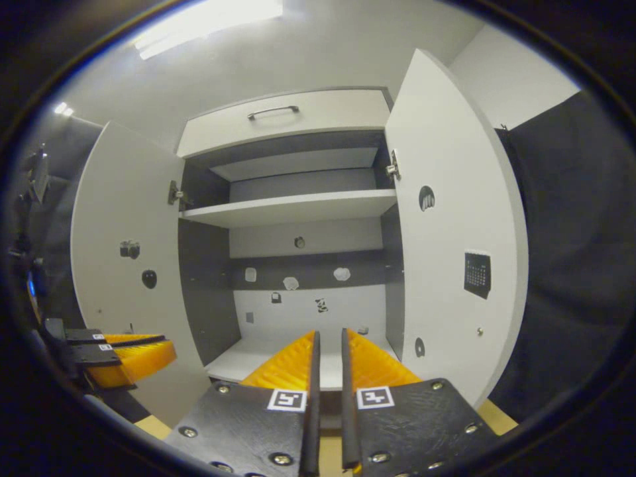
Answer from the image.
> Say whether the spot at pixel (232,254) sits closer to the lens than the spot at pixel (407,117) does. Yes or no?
no
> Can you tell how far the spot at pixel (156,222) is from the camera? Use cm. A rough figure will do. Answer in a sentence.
The depth of the spot at pixel (156,222) is 33 cm.
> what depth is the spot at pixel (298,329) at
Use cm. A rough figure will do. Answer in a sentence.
The spot at pixel (298,329) sits 62 cm from the camera.
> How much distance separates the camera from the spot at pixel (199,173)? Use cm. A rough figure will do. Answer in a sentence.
As far as I can tell, the spot at pixel (199,173) is 48 cm from the camera.
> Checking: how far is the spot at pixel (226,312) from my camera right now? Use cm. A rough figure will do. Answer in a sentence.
Along the camera's viewing axis, the spot at pixel (226,312) is 57 cm out.
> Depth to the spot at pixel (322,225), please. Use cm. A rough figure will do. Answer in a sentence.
The z-distance from the camera to the spot at pixel (322,225) is 64 cm.
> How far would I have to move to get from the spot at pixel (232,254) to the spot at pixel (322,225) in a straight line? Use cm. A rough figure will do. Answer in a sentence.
A straight line from the spot at pixel (232,254) to the spot at pixel (322,225) would be 31 cm long.
